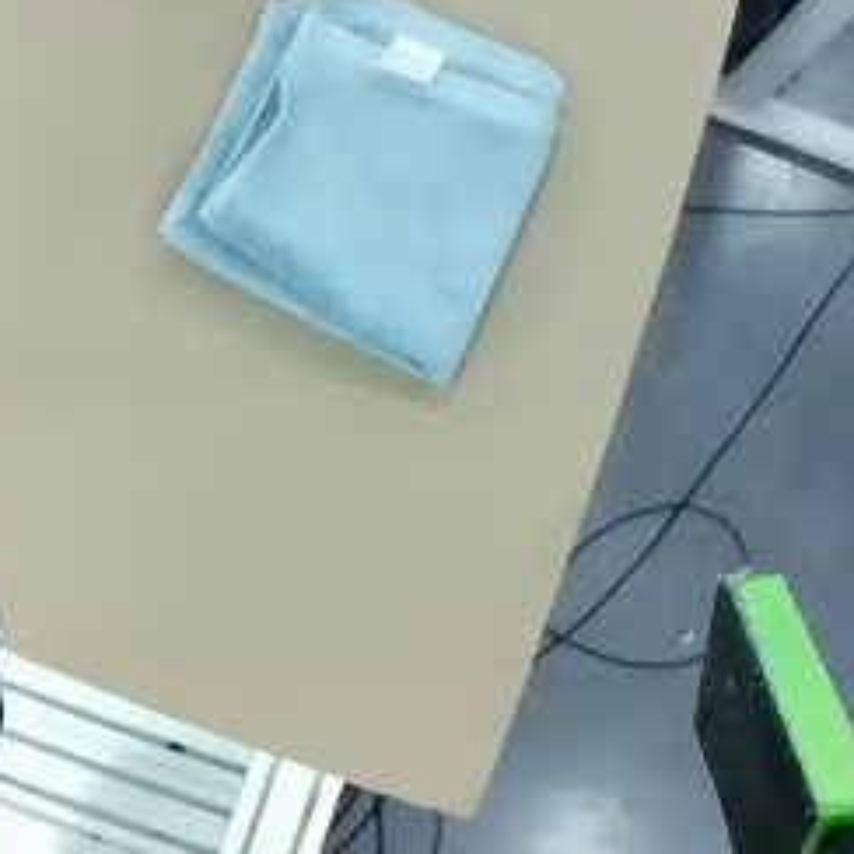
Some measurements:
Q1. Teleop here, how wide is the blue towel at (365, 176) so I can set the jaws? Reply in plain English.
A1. 17.7 cm, roughly.

